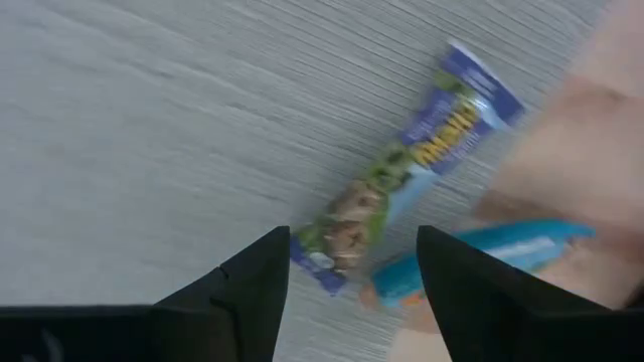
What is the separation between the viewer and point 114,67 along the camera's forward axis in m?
0.15

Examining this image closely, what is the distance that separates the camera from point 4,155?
16.1 cm

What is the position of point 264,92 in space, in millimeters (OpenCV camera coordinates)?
(-28, -44, 157)

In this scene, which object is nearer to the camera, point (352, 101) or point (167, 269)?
point (352, 101)

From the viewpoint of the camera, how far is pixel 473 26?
15.1 cm

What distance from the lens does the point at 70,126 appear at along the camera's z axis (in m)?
0.16

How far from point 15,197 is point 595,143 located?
316 mm

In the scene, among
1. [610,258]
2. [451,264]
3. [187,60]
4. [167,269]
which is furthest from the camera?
[610,258]

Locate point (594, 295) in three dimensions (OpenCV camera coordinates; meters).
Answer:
(0.192, 0.080, 0.228)

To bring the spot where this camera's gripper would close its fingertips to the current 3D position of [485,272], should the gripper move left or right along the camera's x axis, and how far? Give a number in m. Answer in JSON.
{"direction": "right", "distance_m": 0.026}

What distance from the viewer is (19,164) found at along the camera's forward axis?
16.4 cm

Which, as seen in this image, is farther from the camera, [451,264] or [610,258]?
[610,258]

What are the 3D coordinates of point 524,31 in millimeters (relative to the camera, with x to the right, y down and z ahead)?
(96, -72, 154)

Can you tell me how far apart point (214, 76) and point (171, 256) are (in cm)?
10.8

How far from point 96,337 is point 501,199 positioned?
0.665 feet

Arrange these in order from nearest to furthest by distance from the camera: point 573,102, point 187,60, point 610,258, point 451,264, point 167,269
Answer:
point 451,264
point 187,60
point 573,102
point 167,269
point 610,258

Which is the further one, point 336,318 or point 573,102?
point 336,318

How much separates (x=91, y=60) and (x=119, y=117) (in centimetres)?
2.7

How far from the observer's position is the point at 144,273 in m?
0.19

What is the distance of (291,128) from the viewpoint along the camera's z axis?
6.50 inches

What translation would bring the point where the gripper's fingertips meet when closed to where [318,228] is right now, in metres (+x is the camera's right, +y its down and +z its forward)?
(-0.013, 0.007, 0.071)

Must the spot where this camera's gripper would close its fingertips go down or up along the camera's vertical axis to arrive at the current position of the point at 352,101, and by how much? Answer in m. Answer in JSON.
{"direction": "up", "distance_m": 0.059}

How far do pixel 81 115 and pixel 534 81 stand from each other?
22.5 cm

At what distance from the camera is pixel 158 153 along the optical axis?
0.544ft

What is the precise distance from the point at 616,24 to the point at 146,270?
281 millimetres

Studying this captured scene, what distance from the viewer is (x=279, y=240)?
3.62 inches

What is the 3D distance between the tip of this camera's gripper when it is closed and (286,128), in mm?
78
